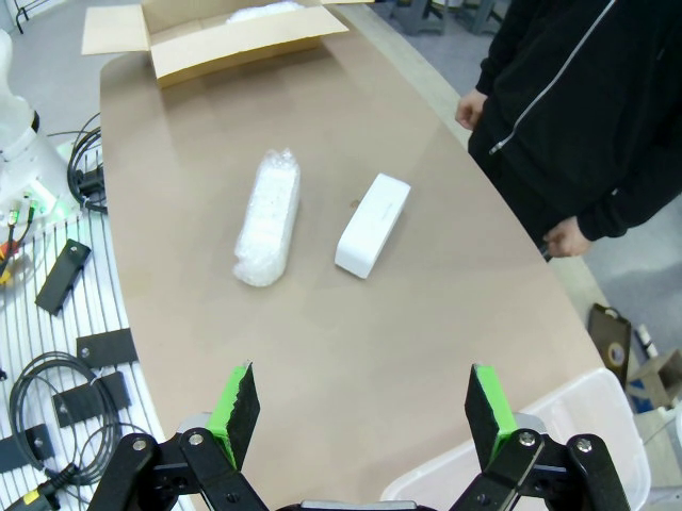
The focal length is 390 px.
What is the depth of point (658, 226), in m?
1.919
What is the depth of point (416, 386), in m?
0.459
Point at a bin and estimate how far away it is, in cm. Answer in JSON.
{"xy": [581, 410], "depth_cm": 42.0}
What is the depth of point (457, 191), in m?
0.599
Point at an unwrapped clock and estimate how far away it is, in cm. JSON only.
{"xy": [374, 225], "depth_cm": 47.1}
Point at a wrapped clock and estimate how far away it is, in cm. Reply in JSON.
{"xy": [269, 218], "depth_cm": 45.4}
